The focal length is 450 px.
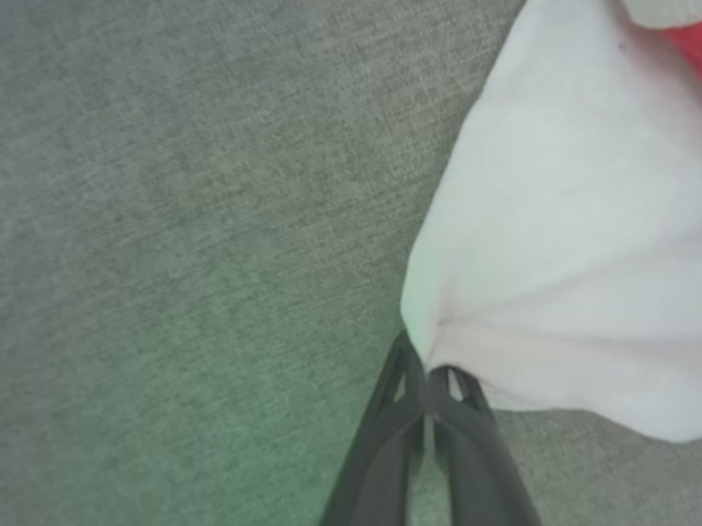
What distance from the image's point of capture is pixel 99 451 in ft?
0.426

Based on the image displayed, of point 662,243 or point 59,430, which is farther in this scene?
point 59,430

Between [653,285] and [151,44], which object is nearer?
[653,285]

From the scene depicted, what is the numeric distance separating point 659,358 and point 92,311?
0.481 feet

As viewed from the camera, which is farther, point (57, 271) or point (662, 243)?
point (57, 271)

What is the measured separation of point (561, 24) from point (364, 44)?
49mm

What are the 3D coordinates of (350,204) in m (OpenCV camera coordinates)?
(0.000, -0.015, 0.117)

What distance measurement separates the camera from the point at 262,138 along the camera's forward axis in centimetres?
12.1

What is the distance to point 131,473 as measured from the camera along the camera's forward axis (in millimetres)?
128

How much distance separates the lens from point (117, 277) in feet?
0.421

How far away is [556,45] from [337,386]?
101mm

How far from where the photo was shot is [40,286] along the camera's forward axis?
0.132 metres

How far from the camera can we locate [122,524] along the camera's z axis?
129mm

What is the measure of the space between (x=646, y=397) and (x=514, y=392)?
0.033m

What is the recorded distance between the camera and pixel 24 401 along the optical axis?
0.438 feet

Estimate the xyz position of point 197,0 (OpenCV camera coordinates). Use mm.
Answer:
(-40, -69, 125)

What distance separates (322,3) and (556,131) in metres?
0.070

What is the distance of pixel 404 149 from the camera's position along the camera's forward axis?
11.5 centimetres

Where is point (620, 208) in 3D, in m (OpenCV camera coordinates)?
(0.065, -0.013, 0.098)

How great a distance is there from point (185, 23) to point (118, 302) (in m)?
0.076

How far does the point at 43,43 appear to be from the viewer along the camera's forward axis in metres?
0.133
